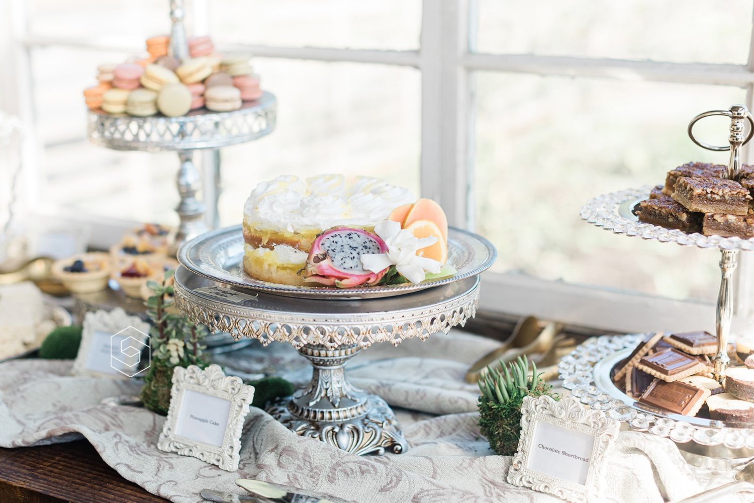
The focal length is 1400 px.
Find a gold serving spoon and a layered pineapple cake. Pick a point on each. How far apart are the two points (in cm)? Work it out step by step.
Gold serving spoon: pixel (513, 341), depth: about 165.8 cm
Layered pineapple cake: pixel (309, 217), depth: about 132.4 cm
Difference across the image: about 26.6 cm
Depth difference = 165.8 - 132.4 = 33.4 cm
Straight-line distance = sqrt(difference across the image^2 + depth difference^2) = sqrt(26.6^2 + 33.4^2) = 42.7 cm
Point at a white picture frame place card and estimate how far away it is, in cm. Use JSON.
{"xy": [206, 415], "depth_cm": 138.5}
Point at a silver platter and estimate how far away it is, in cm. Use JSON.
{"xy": [230, 268], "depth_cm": 140.5}
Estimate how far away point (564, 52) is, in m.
1.641
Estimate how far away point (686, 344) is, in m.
1.378
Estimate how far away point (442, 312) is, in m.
1.295
